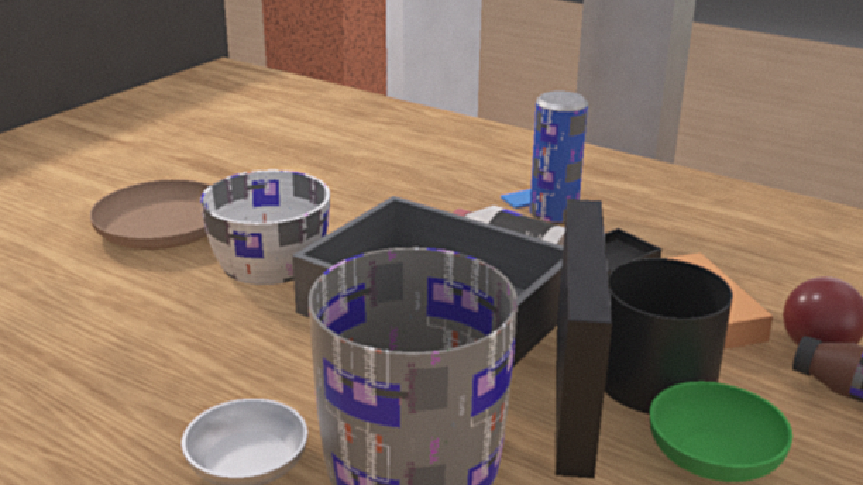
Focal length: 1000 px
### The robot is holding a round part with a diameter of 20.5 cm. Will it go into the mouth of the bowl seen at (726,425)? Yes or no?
No.

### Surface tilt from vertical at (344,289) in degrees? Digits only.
0

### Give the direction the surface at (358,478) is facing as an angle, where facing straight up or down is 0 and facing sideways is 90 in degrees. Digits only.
85

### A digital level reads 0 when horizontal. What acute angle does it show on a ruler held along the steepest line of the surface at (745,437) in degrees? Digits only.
27

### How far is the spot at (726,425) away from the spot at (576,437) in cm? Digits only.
13.6

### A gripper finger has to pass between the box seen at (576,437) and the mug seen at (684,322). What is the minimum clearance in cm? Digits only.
0.5

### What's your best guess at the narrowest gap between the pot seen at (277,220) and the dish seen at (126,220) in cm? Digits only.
1.4

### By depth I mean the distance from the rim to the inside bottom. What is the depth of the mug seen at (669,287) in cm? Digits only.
8.3

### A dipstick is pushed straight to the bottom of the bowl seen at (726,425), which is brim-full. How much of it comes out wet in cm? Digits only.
2.9

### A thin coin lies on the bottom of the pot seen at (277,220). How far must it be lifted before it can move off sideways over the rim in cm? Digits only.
6.8

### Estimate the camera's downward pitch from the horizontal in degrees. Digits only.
27

